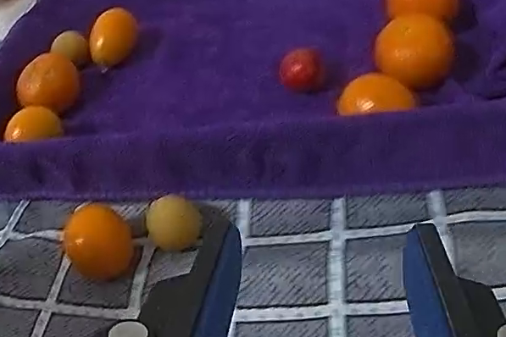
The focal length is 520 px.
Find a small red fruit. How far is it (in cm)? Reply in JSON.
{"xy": [299, 69], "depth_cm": 27.1}
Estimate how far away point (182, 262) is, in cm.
21.2
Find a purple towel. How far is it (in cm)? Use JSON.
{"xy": [148, 107], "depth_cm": 28.9}
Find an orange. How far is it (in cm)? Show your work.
Pixel: (412, 46)
Endpoints: (381, 29), (451, 68)
Size in the image = sqrt((451 - 381)**2 + (68 - 29)**2) = 80 px
True size ~ 4.0 cm
Depth = focal length * true size / size in the image = 520 * 4.0 / 80 = 26.0 cm
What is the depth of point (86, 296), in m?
0.201
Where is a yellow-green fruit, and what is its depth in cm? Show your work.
Pixel: (172, 218)
Endpoints: (174, 195), (174, 251)
Size in the image = 251 - 195 = 56 px
True size ~ 2.4 cm
Depth = focal length * true size / size in the image = 520 * 2.4 / 56 = 22.3 cm
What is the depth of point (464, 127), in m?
0.210
